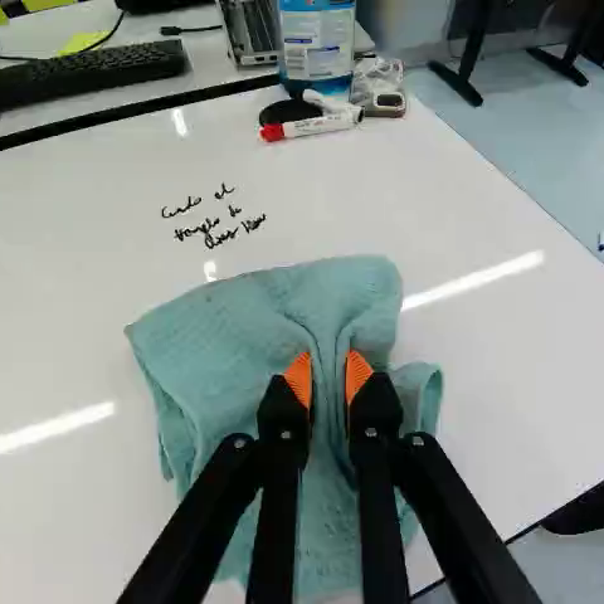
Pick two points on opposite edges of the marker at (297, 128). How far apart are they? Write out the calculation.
Physical size ~ 12.3 cm
Edges: (259, 134), (353, 120)
Size in pixels = sqrt((353 - 259)**2 + (134 - 120)**2) = 95 px
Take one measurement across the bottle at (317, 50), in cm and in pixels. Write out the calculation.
Physical size ~ 9.7 cm
Edges: (281, 50), (352, 50)
Size in pixels = 352 - 281 = 71 px
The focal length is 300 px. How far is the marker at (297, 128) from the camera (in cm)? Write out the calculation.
Depth = focal length * physical size / size in pixels = 300 * 12.3 / 95 = 38.8 cm
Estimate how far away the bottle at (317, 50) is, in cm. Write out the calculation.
Depth = focal length * physical size / size in pixels = 300 * 9.7 / 71 = 41.0 cm
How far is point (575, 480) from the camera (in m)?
0.19
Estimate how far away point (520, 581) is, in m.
0.08
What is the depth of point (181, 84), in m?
0.46
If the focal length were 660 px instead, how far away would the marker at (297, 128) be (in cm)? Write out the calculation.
Depth = focal length * physical size / size in pixels = 660 * 12.3 / 95 = 85.5 cm
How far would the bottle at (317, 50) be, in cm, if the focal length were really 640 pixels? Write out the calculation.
Depth = focal length * physical size / size in pixels = 640 * 9.7 / 71 = 87.4 cm
